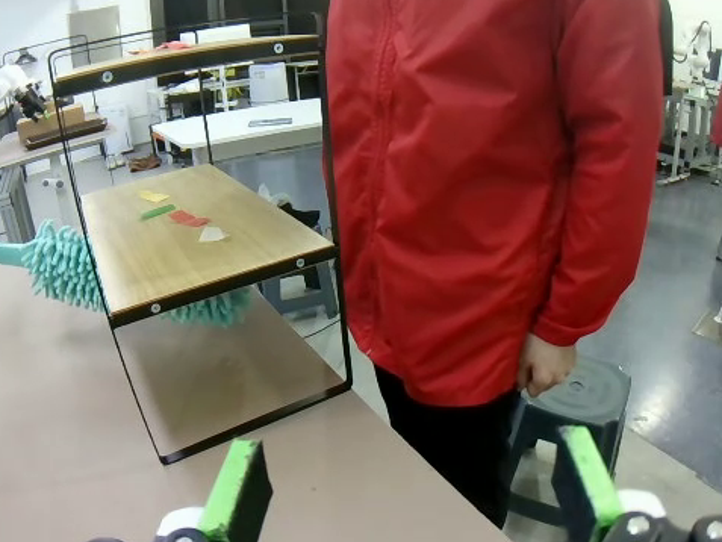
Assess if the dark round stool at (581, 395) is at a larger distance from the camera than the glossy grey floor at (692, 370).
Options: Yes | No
No
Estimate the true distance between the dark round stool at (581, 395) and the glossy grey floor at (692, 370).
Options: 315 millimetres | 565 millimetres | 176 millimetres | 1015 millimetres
1015 millimetres
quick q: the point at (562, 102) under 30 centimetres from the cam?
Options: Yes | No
No
